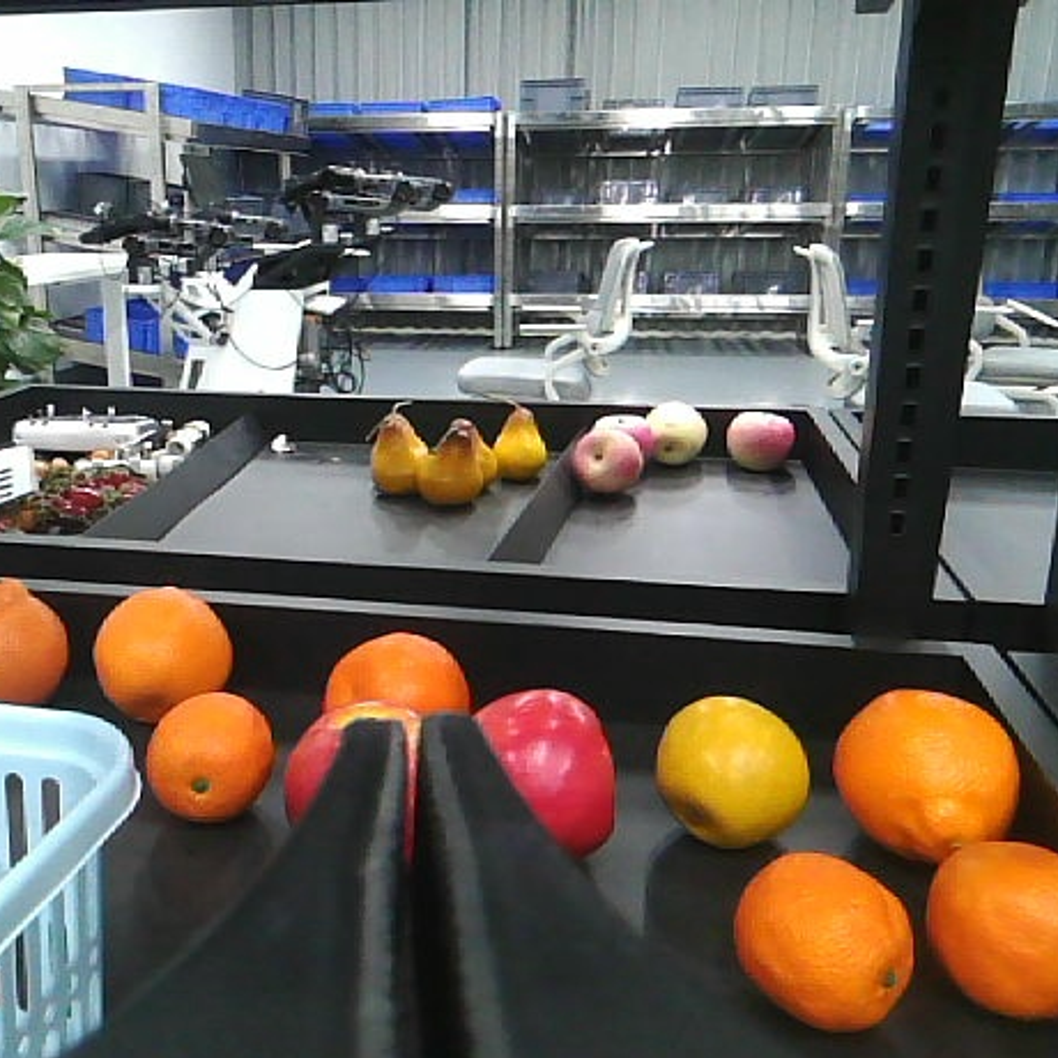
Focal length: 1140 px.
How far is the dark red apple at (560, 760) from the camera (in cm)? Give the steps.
Real size ≈ 8.7 cm
Endpoints: (522, 693), (606, 838)
Size in the image = sqrt((606 - 522)^2 + (838 - 693)^2) = 168 px
Depth = focal length * real size / size in the image = 1140 * 8.7 / 168 = 59.0 cm
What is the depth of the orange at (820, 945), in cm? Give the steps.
Real size ≈ 6.8 cm
Endpoints: (778, 1002), (872, 877)
Size in the image = sqrt((872 - 778)^2 + (1002 - 877)^2) = 156 px
Depth = focal length * real size / size in the image = 1140 * 6.8 / 156 = 49.7 cm
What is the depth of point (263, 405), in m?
1.61
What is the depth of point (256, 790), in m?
0.66
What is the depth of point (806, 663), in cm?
76.3
